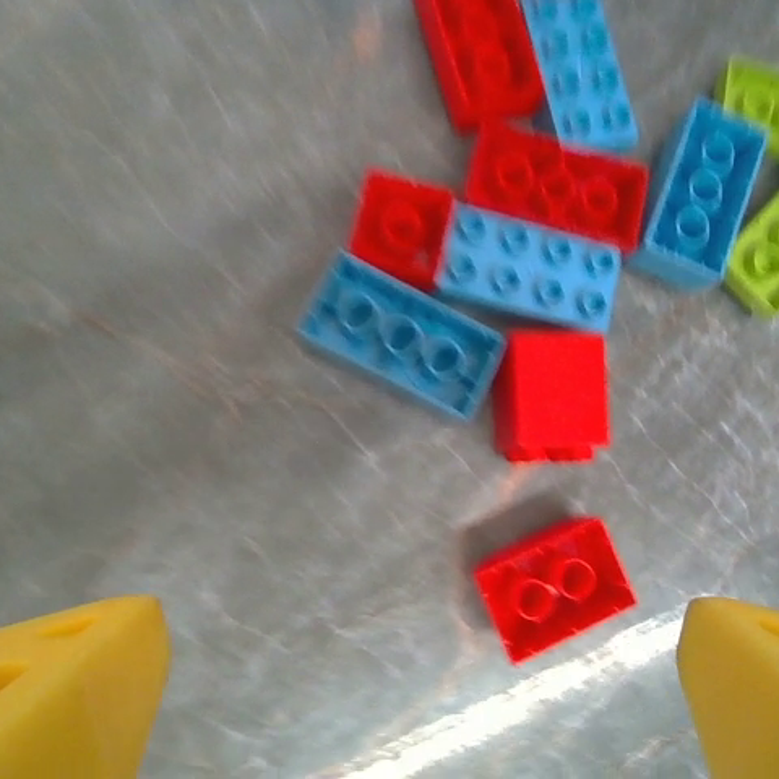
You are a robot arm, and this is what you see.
<question>is the slanted blue brick at (701, 192) too wide for a gripper opening of 10 millimetres? Yes or no?</question>
<answer>yes</answer>
<question>Is the width of the short red brick at (554, 589) greater than 27 millimetres? Yes or no?</question>
<answer>yes</answer>
<question>Starting from the long blue brick at (583, 64), which way in the image do you go to reach the slanted blue brick at (701, 192): up or down?</question>
<answer>down</answer>
